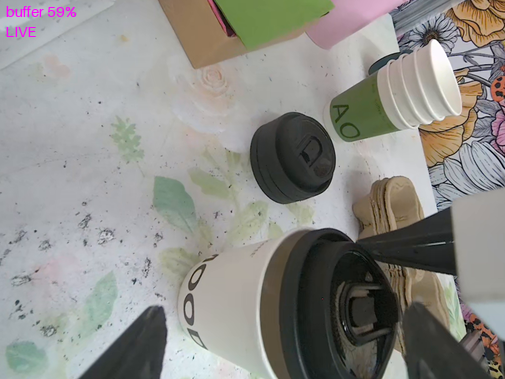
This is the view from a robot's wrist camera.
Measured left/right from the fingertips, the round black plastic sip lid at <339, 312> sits 29 mm to the right.
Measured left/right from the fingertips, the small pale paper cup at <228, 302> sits 33 mm to the left.
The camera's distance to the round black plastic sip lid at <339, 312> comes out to 163 mm.
